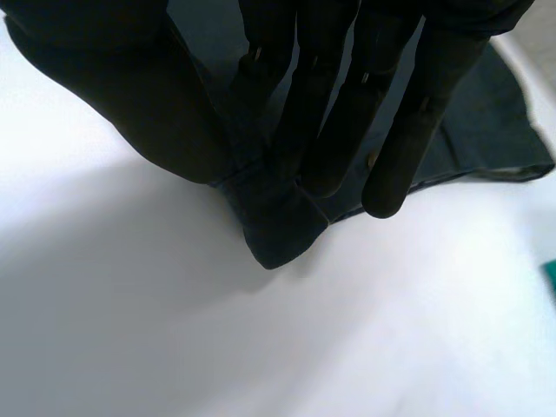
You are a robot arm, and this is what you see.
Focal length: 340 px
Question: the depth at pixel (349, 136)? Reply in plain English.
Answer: The camera is 12.3 cm from pixel (349, 136).

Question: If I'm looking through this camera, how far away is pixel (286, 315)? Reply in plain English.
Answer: Maybe 16.3 cm.

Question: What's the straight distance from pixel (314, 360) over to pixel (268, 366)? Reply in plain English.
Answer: My estimate is 2.5 cm.

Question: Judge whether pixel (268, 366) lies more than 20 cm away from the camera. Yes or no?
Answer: no

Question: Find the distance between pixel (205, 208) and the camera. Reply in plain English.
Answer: Close to 16.2 cm.

